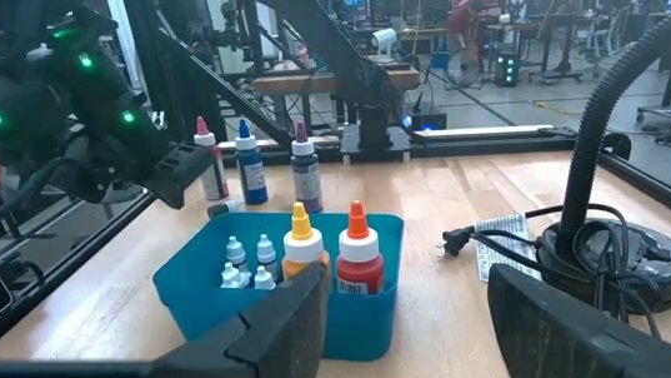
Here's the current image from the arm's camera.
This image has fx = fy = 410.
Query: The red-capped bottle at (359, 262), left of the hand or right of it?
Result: left
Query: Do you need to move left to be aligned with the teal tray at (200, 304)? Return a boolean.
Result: true
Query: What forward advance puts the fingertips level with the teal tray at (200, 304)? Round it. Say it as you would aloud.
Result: fifteen centimetres
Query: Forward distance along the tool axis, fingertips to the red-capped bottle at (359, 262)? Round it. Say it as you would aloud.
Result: fifteen centimetres
